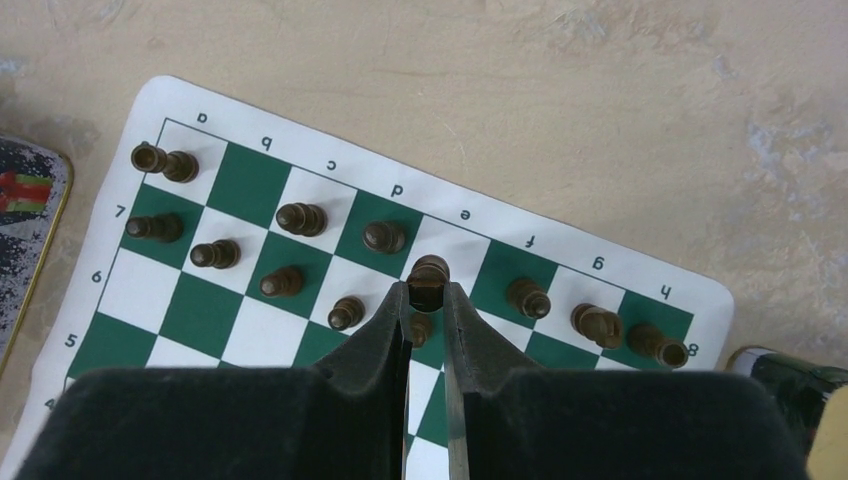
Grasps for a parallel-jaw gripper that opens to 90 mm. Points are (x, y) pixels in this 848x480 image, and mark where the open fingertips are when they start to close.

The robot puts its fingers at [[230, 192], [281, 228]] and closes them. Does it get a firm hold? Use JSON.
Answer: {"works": false, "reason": "misses"}

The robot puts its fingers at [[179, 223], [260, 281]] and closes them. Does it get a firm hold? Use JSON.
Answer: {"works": false, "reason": "blocked"}

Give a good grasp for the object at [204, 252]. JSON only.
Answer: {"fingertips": [[198, 235], [246, 274]]}

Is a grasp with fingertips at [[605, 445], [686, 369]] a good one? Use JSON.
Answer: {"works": false, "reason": "misses"}

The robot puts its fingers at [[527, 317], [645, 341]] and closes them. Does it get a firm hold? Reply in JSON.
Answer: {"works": false, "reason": "blocked"}

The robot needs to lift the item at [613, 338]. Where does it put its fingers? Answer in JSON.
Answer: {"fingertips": [[549, 322], [625, 321]]}

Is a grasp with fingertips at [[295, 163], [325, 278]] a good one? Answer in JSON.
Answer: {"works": true}

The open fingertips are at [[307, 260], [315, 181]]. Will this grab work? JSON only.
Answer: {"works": true}

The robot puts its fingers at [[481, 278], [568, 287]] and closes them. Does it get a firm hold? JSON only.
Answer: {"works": true}

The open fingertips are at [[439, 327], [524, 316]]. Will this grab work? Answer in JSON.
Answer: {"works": false, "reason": "finger_hits_object"}

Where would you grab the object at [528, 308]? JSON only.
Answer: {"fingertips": [[489, 296], [556, 294]]}

